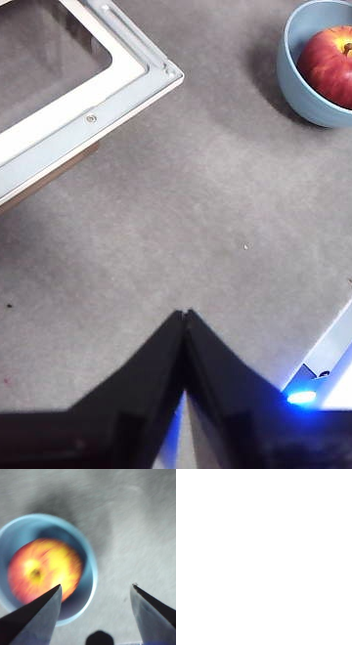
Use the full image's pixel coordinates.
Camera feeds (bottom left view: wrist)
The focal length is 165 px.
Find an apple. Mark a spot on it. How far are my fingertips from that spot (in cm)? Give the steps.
Where the fingertips would meet: pixel (97, 588), depth ~ 13.4 cm
Apple: pixel (43, 569), depth ~ 16.9 cm
Ahead = object depth - fingertip depth = 16.9 - 13.4 = 3.5 cm
Right of the fingertips ~ -5.5 cm
Down from the fingertips ~ -1.3 cm
Straight-line distance = sqrt(ahead**2 + right**2 + down**2) = sqrt(3.5**2 + (-5.5)**2 + (-1.3)**2) = 6.6 cm
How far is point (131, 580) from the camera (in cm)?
22.5
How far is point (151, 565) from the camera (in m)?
0.216
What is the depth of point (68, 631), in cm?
25.9
